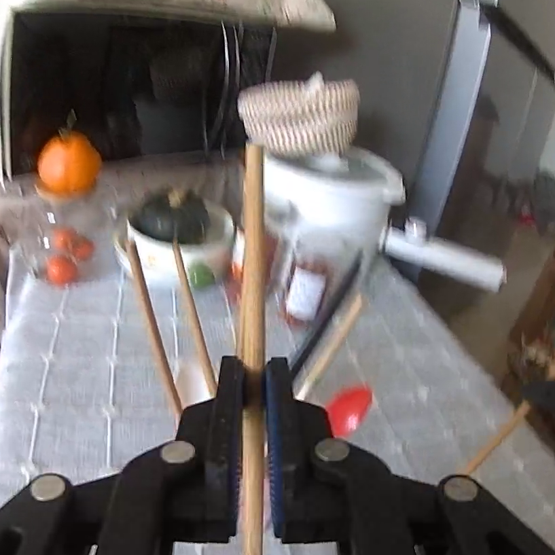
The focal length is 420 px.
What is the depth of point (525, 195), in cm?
118.1
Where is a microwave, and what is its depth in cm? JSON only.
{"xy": [144, 78], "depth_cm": 55.8}
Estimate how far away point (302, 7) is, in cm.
59.9
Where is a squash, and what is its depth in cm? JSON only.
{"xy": [167, 216], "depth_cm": 53.4}
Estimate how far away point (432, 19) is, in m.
0.590
